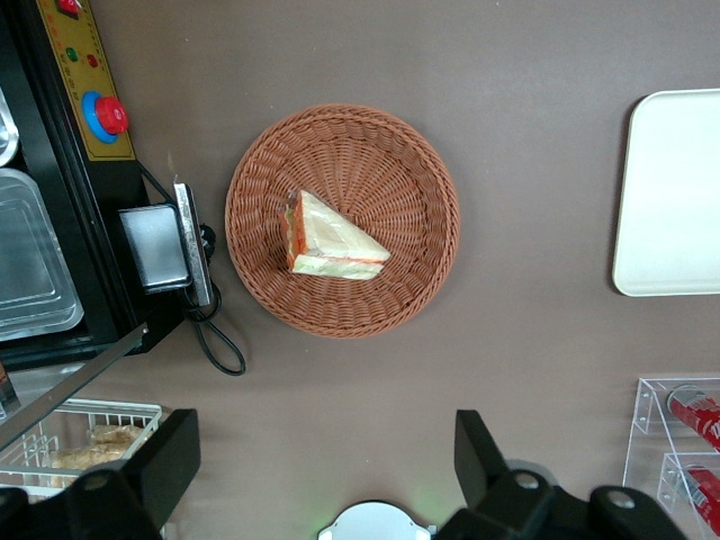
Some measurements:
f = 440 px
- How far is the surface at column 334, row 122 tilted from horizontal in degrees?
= 61
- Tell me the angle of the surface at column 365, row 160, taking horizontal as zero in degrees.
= 5
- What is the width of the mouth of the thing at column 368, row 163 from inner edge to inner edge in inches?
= 10.8
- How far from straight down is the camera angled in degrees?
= 15
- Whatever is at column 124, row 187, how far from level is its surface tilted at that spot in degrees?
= 87
